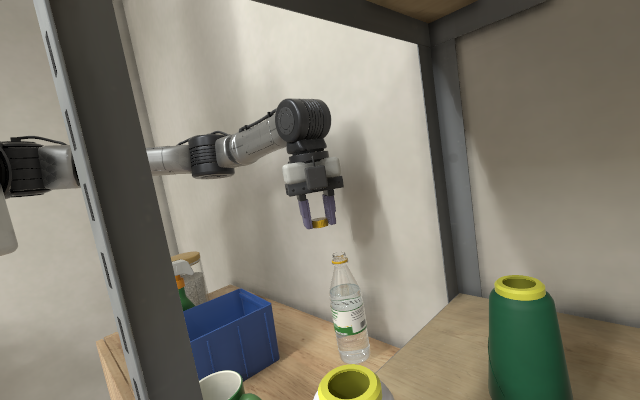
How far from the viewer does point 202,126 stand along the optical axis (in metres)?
1.068

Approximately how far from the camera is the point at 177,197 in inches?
54.74

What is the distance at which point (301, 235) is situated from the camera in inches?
31.00

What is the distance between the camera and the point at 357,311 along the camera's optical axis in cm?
58.4

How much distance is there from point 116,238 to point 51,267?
1398 mm

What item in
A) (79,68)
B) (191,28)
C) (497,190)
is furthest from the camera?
(191,28)

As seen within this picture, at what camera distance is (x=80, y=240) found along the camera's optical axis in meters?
1.275

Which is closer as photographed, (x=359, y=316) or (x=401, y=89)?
(x=401, y=89)

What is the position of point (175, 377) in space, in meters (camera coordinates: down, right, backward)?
(0.120, -0.097, -0.210)

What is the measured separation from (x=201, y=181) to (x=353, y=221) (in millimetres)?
738

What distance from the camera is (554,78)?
1.210ft

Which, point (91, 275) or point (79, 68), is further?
point (91, 275)

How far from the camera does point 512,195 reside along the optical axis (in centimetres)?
42.6

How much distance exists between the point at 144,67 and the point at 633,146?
1596 millimetres

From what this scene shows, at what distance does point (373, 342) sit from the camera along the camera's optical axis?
65.7 cm

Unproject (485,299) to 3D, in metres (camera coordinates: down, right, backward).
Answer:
(0.150, 0.250, -0.469)

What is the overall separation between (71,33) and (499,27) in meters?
0.450

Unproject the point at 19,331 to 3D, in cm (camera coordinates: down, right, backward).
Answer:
(48.5, -110.8, -114.8)

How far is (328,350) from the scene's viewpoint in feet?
2.150

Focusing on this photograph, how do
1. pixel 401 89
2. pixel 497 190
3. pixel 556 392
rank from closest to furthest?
1. pixel 556 392
2. pixel 497 190
3. pixel 401 89

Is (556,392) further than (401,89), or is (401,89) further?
(401,89)

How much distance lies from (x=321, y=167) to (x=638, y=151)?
1.233 feet

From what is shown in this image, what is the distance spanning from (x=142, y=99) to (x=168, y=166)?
0.964 meters
